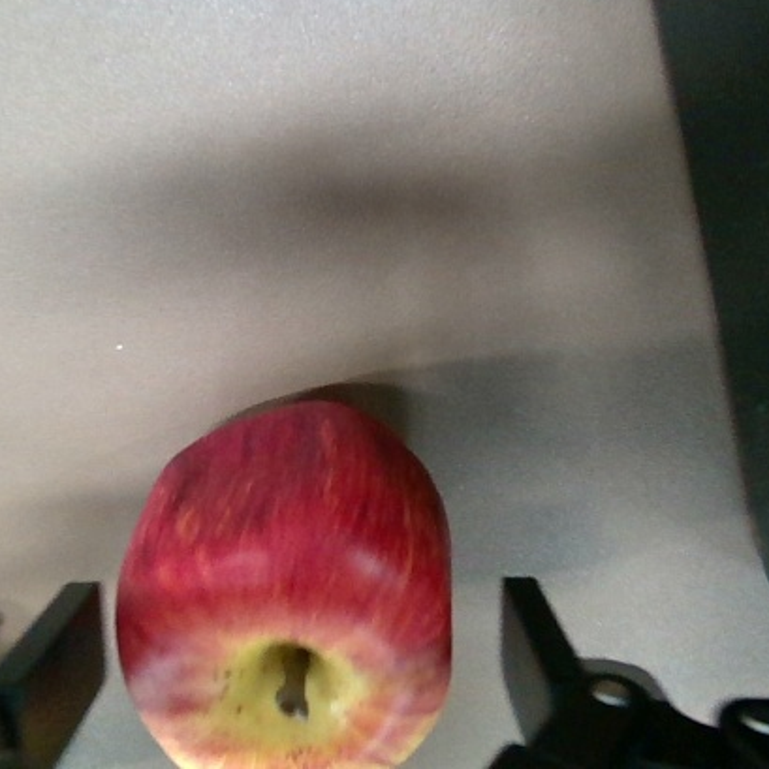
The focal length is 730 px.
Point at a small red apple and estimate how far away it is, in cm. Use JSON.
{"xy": [286, 589], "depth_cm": 11.9}
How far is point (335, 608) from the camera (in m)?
0.120
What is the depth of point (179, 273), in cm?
16.3
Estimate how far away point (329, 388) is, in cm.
17.3
